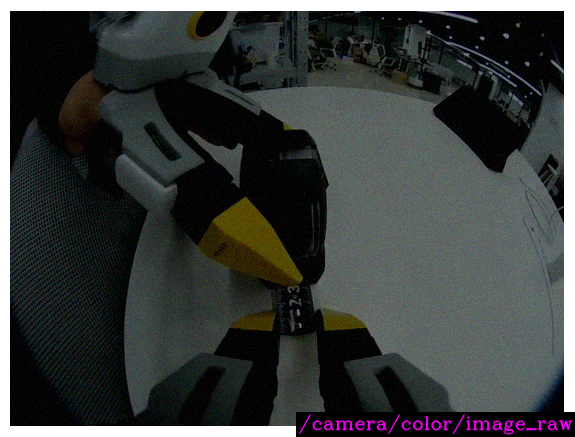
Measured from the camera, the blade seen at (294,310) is 11 centimeters away.
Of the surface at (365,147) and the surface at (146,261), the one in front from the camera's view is the surface at (146,261).
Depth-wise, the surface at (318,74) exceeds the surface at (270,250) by 277 centimeters.
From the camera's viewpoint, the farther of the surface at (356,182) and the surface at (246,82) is the surface at (246,82).
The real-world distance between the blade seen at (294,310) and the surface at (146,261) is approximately 15 centimeters.
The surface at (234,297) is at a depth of 13 centimeters.
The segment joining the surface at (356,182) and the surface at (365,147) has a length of 7 centimeters.
